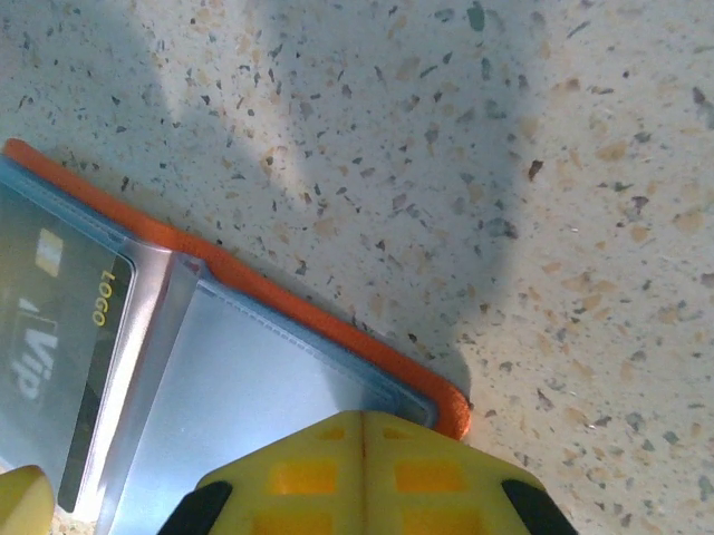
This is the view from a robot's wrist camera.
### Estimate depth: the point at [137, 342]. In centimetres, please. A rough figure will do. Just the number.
11

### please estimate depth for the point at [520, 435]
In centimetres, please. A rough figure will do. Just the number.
9

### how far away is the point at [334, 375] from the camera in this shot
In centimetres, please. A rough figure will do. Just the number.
9

